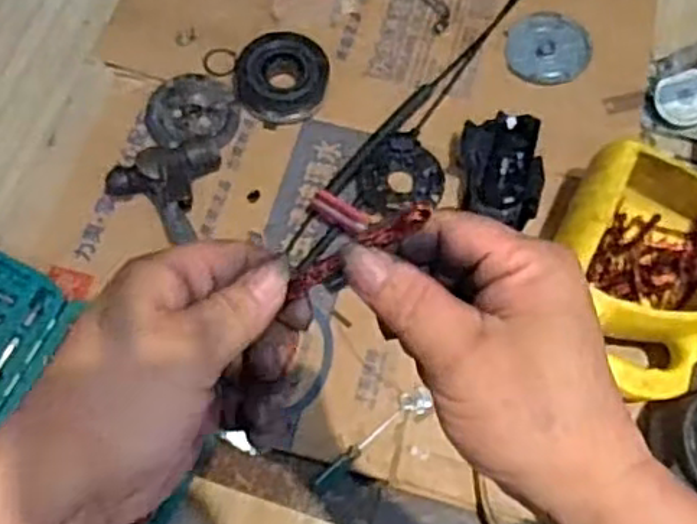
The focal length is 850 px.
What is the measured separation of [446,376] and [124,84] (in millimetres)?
791

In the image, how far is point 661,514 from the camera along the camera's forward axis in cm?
28.4

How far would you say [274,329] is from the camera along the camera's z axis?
322 millimetres

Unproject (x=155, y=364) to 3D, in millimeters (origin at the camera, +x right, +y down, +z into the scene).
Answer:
(-63, 33, 275)

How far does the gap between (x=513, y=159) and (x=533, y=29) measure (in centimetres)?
22.5

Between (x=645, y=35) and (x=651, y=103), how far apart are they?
0.299 feet

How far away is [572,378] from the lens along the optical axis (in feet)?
0.942

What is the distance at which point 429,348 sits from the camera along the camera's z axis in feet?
0.970

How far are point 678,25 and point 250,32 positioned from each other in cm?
53.2

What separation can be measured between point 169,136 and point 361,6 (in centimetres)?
29.3

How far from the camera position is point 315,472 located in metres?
0.799

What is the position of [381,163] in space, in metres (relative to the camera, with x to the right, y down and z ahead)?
(0.036, -0.109, 0.926)

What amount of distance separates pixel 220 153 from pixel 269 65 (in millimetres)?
127

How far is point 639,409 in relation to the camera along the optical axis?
2.759ft

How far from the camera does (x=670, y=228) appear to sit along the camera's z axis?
897 millimetres

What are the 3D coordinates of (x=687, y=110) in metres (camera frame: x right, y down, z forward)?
(0.382, -0.172, 0.962)

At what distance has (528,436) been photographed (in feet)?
0.931

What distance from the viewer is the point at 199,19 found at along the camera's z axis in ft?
3.363
